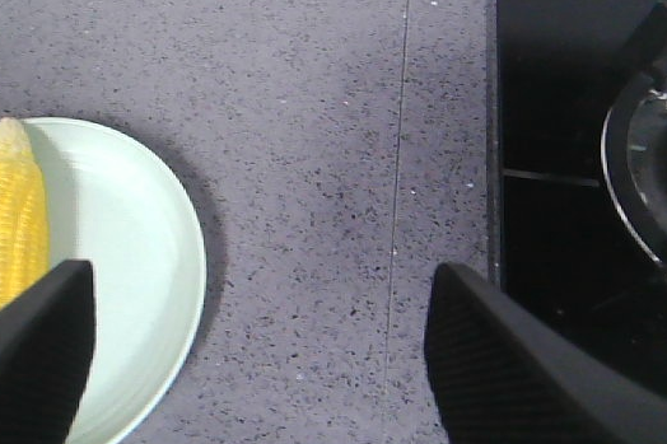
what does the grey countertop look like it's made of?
It looks like speckled stone or a stone-effect laminate.

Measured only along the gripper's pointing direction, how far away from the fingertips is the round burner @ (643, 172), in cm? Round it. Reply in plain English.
The axial distance from the jaws to the round burner @ (643, 172) is 23 cm.

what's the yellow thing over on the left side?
an ear of corn

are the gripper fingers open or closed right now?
open

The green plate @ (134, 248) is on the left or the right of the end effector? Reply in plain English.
The green plate @ (134, 248) lies to the gripper's left.

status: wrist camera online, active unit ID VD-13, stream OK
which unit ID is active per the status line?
VD-13

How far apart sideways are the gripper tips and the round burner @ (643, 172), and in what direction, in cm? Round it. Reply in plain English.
Measured left/right from the fingertips, the round burner @ (643, 172) sits 22 cm right.

